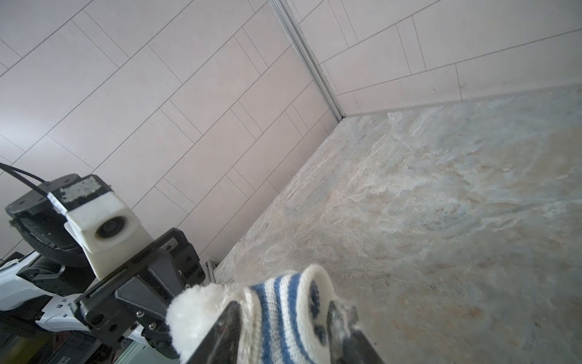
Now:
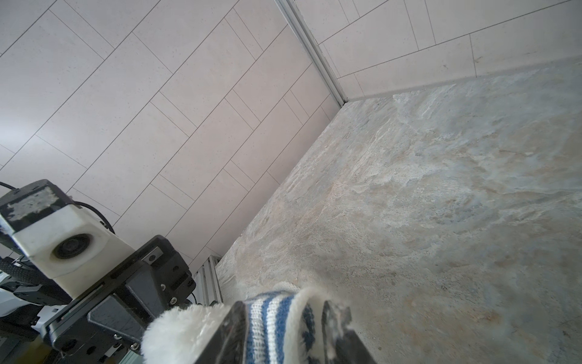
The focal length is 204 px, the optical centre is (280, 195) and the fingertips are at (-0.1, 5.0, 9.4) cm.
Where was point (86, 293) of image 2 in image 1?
[111, 275]
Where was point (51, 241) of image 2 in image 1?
[99, 220]
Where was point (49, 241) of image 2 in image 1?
[97, 219]
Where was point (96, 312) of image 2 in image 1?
[123, 290]
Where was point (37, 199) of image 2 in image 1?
[84, 185]
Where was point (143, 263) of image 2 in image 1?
[162, 251]
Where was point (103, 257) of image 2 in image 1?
[130, 242]
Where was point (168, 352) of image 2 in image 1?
[196, 317]
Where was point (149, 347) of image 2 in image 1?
[176, 315]
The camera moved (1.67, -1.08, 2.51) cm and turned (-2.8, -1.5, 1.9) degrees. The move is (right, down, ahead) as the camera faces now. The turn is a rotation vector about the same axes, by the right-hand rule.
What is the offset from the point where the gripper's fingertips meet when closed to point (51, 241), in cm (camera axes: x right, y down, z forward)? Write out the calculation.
Match in image 1: (99, 220)
Lens distortion: small
Without the rotation = (99, 220) rotated by (2.8, 1.5, -1.9) degrees = (110, 215)
Shift in x = 110 - 51 = 59 px
Pixels from centre = 110 - 280 = -170 px
Depth = (focal length · move right - pixels from centre · move ahead) / shift = (204 · 1.67 - (-170) · 2.51) / 59 = (340.68 - (-426.7)) / 59 = 767.38 / 59 = 13.0 cm
Right of the camera ≈ -14.6 cm
Down from the camera ≈ 2.7 cm
From the fingertips = (right, down, depth) - fingertips = (-14.6, 2.7, 13.0) - (-0.1, 5.0, 9.4) = (-14.5, -2.3, 3.6) cm
Between the fingers? no
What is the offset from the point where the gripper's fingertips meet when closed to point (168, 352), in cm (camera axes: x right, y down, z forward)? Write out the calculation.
Match in image 1: (196, 317)
Lens distortion: small
Without the rotation = (196, 317) rotated by (2.8, 1.5, -1.9) degrees = (208, 305)
Shift in y = 305 - 352 = -47 px
Pixels from centre = 305 - 195 = 110 px
Depth = (focal length · move down - pixels from centre · move ahead) / shift = (204 · (-1.08) - 110 · 2.51) / (-47) = (-220.32 - 276.1) / (-47) = -496.42 / (-47) = 10.6 cm
Right of the camera ≈ -5.8 cm
Down from the camera ≈ 7.6 cm
From the fingertips = (right, down, depth) - fingertips = (-5.8, 7.6, 10.6) - (-0.1, 5.0, 9.4) = (-5.7, 2.6, 1.2) cm
Between the fingers? no
